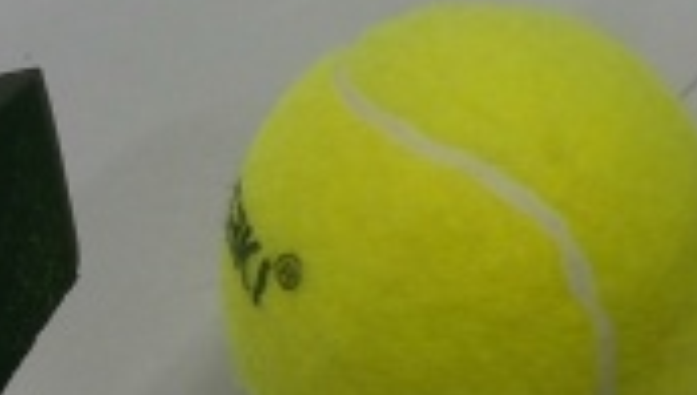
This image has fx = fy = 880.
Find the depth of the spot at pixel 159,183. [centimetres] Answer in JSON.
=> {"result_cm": 15.3}
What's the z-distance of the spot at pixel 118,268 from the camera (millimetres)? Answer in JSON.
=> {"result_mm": 148}
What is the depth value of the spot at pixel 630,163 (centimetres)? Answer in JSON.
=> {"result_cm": 8.8}
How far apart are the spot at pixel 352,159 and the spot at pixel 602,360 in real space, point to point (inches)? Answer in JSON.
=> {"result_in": 1.3}
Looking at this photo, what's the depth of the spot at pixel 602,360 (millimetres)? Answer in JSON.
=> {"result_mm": 86}
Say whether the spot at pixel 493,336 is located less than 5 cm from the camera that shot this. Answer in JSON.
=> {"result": false}
